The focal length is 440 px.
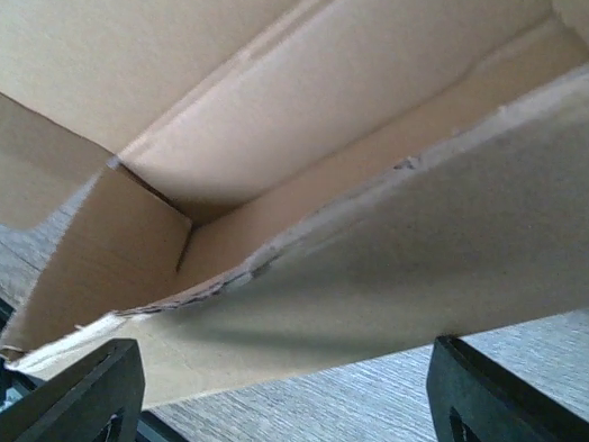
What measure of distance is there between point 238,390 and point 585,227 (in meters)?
0.184

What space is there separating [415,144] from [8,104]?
153 mm

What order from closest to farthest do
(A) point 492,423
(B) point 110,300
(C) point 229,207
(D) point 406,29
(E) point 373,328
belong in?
1. (A) point 492,423
2. (E) point 373,328
3. (D) point 406,29
4. (B) point 110,300
5. (C) point 229,207

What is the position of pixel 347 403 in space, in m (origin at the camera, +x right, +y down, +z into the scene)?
(0.022, 0.075, 0.184)

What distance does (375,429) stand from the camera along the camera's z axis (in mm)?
178

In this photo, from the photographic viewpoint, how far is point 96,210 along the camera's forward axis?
0.559 feet

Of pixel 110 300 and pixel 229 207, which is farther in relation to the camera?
pixel 229 207

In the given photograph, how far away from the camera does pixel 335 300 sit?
0.288 ft

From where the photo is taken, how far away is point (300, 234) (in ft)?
0.248

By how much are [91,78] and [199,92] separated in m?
0.040

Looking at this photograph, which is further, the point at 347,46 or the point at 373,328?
the point at 347,46

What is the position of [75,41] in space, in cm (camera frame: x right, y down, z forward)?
(-7.4, -6.1, 14.3)

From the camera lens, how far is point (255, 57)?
0.476 ft

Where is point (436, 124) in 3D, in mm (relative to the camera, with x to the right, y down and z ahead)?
(47, -32, 144)

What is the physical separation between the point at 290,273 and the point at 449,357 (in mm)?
35

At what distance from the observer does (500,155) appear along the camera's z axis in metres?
0.062

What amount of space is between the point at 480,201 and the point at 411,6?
89mm

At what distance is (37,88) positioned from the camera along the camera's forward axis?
0.160 metres

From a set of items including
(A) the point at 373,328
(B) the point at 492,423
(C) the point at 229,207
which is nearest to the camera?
(B) the point at 492,423

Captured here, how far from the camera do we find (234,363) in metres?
0.110

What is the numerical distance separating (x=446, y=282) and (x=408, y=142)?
3.05 inches

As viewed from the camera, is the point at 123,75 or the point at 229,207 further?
the point at 229,207

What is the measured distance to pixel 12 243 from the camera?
1.093 ft
